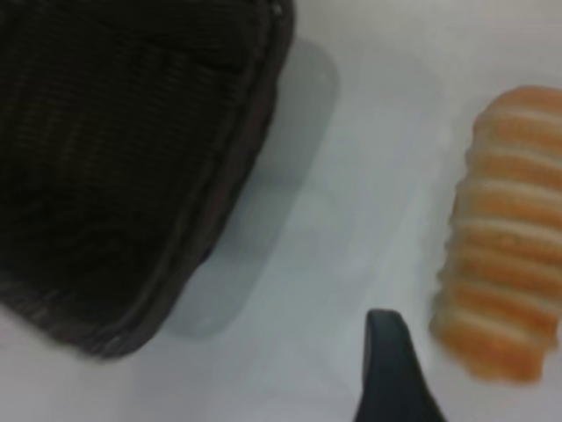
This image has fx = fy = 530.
Operator: How far from the camera would you say the spot at (290,141) is in inches? Leave out the unit.
Robot: 13.6
Operator: Camera-to-bread at pixel (505,237) range in inches? Leave out the unit.
Robot: 10.3
Operator: Estimate the camera's range to the spot at (475,124). Answer in inches. Leave out the unit.
Robot: 11.4
Operator: Is the spot at (536,267) nearer the camera than the spot at (132,249), or is it the reverse?
Robot: spot at (536,267)
Operator: Which one is closer up, the spot at (539,377) or the spot at (306,102)?
Robot: spot at (539,377)
